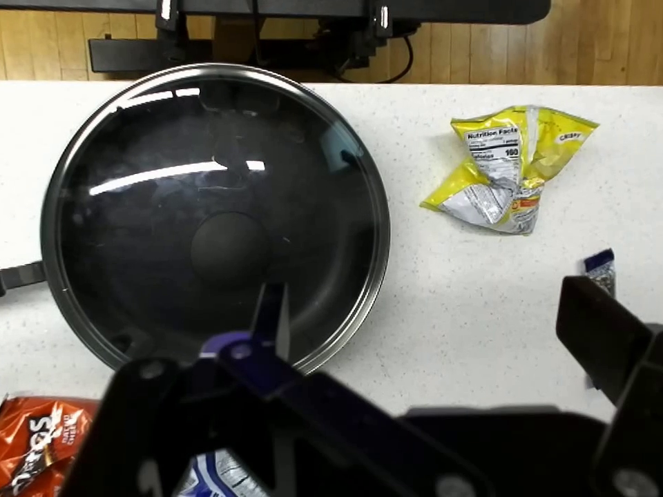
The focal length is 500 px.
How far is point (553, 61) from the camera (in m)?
1.471
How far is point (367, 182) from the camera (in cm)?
44.4
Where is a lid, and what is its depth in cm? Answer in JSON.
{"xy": [215, 197], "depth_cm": 46.4}
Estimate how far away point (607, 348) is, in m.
0.131
